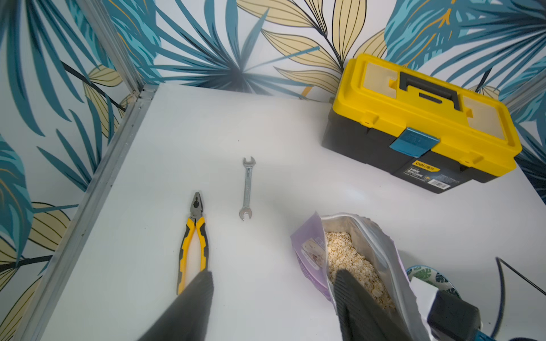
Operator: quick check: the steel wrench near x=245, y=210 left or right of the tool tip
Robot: left
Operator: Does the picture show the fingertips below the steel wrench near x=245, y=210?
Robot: yes
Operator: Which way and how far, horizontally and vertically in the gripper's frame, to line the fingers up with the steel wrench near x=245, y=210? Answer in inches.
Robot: 2.3 in left and 6.8 in down
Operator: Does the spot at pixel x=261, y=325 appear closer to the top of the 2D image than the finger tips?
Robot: no
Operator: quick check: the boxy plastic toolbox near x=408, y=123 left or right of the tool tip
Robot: right
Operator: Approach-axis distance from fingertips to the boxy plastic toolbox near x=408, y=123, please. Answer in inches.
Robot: approximately 12.3 in
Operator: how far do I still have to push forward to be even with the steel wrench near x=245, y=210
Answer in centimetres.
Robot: approximately 27.0 cm
